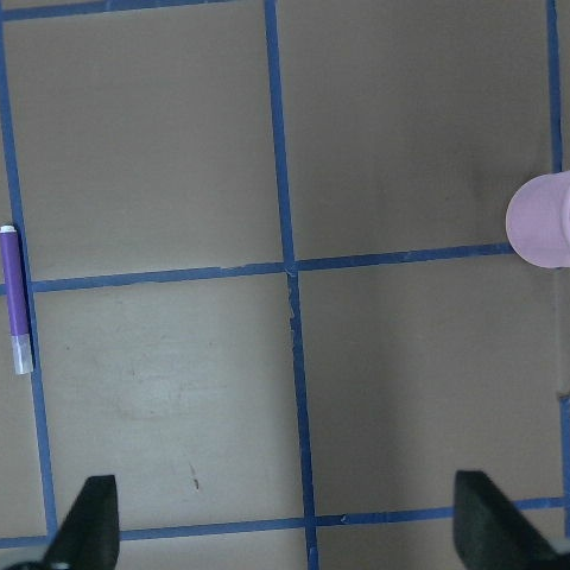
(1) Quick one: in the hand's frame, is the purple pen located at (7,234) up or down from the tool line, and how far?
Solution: Up by 0.067 m.
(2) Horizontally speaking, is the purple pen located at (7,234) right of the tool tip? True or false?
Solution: False.
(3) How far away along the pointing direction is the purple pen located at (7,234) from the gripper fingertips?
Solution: 0.333 m.
